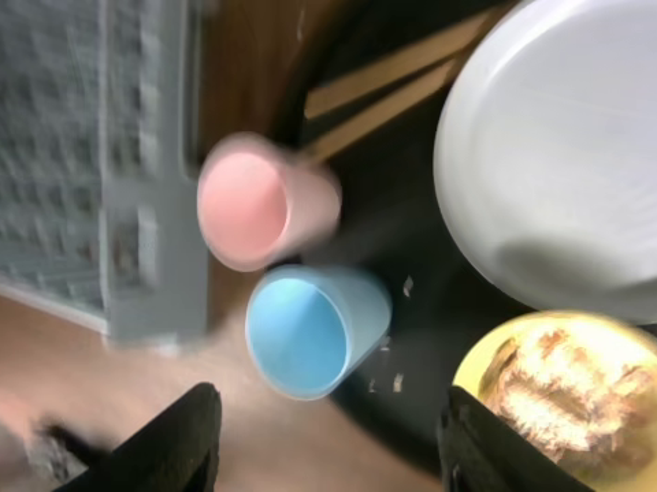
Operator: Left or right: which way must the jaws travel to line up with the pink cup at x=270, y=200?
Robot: left
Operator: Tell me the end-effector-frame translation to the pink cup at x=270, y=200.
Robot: left by 4.2 cm / down by 3.4 cm / forward by 23.6 cm
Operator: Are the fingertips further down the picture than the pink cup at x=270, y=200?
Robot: yes
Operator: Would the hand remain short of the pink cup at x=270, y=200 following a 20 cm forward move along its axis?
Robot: yes
